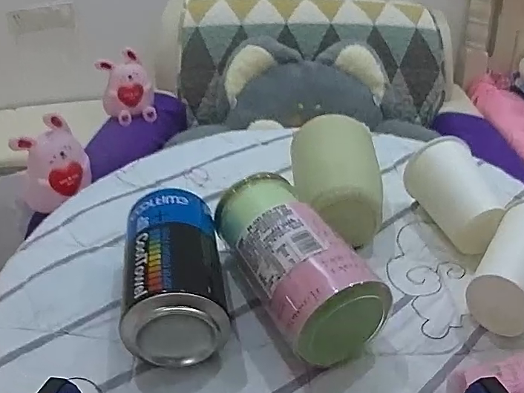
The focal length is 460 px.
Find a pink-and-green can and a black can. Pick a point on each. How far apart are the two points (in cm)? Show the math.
Pink-and-green can: pixel (313, 274), depth ~ 25.2 cm
Black can: pixel (173, 296), depth ~ 24.2 cm
Difference across the image ~ 7.7 cm
Depth difference = 25.2 - 24.2 = 1.0 cm
Total distance = sqrt(difference across the image**2 + depth difference**2) = sqrt(7.7**2 + 1.0**2) = 7.8 cm
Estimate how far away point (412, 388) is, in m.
0.26
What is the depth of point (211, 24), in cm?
103.9
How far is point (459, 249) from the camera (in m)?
0.36
